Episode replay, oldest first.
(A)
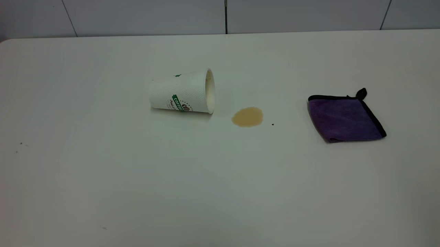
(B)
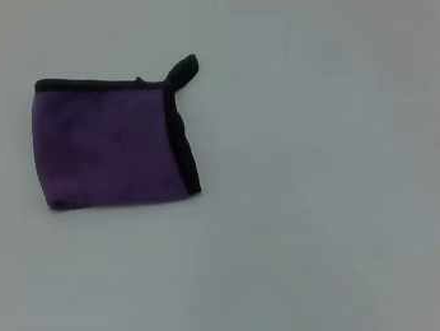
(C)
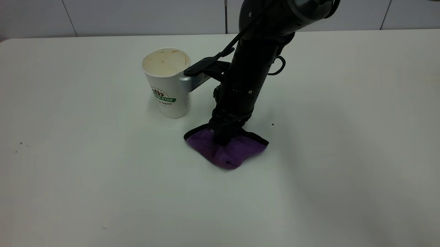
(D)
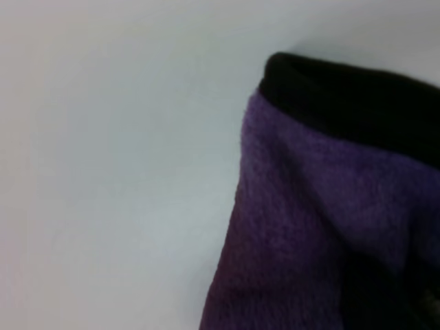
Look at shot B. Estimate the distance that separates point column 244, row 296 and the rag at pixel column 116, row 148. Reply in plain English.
~15.1 centimeters

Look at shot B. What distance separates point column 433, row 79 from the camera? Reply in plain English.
Roughly 63.9 centimeters from the viewpoint.

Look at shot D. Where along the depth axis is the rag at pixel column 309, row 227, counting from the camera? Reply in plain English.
Close to 13.0 centimeters.

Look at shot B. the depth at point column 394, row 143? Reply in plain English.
The camera is 60.0 centimeters from point column 394, row 143.

